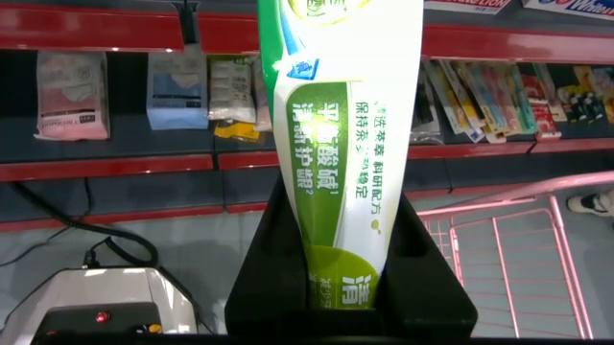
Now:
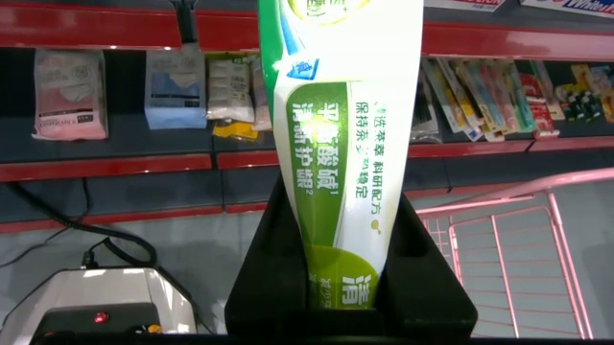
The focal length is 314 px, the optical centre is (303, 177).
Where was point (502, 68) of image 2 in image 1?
[504, 69]
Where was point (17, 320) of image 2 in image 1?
[19, 319]
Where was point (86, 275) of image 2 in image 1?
[88, 274]
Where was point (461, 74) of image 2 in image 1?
[463, 75]
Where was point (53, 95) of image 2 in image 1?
[55, 95]
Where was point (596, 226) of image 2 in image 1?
[598, 228]
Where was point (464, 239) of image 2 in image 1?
[465, 240]
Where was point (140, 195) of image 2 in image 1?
[141, 195]
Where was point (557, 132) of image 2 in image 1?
[559, 134]
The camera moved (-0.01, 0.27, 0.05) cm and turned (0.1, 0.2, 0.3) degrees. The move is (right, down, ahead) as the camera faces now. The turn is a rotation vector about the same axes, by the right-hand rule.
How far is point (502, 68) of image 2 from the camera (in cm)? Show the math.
In image 1: (504, 69)
Lens distortion: small
With the camera's turn undone = (504, 69) rotated by (-0.1, -0.2, -0.3) degrees = (502, 69)
Shift in y = 69 - 68 = 1 px, too small to triangulate
Depth ~ 88.0 cm
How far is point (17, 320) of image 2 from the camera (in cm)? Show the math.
In image 1: (19, 319)
Lens distortion: small
With the camera's turn undone = (19, 319) rotated by (-0.1, -0.2, -0.3) degrees = (18, 322)
Shift in y = 322 - 320 = 2 px, too small to triangulate
Depth ~ 84.0 cm
